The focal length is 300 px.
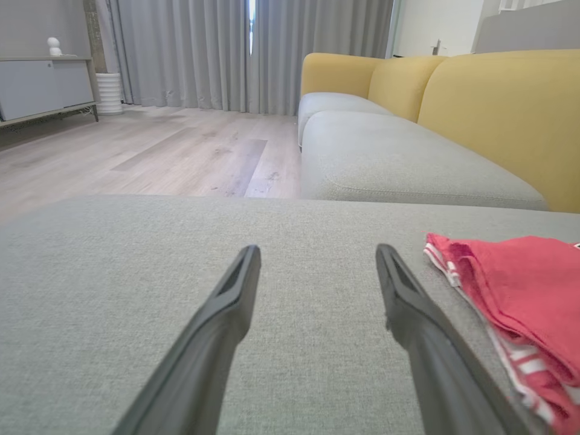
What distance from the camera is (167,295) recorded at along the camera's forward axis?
0.24 metres

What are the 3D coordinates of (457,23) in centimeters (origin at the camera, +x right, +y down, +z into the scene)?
(102.8, -120.0, 173.5)

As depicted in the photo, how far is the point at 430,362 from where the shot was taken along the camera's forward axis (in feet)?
0.20

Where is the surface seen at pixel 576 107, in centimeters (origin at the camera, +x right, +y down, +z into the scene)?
(66.4, -25.8, 61.6)

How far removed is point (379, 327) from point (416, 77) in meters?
1.73

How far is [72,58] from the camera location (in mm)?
2242

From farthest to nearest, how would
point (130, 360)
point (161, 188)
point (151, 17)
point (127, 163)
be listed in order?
point (151, 17) > point (127, 163) > point (161, 188) > point (130, 360)

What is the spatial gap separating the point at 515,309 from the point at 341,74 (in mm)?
2727

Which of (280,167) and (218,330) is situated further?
(280,167)

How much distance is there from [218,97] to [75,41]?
1348 millimetres

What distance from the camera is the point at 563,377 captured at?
150mm

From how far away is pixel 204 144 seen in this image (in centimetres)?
213.4

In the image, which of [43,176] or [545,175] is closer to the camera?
[545,175]

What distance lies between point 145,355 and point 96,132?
8.399 feet

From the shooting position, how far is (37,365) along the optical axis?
0.18 m

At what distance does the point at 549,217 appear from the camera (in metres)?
0.42

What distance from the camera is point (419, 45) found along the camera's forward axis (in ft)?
7.59

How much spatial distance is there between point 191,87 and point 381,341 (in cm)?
384.5

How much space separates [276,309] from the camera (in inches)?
8.95

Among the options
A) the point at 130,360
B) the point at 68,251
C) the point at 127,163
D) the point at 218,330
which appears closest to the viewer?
the point at 218,330

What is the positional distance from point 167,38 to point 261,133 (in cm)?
178.4

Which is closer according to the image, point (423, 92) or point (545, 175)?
point (545, 175)

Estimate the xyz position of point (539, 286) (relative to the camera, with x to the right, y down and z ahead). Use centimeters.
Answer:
(19.1, 5.3, 20.3)
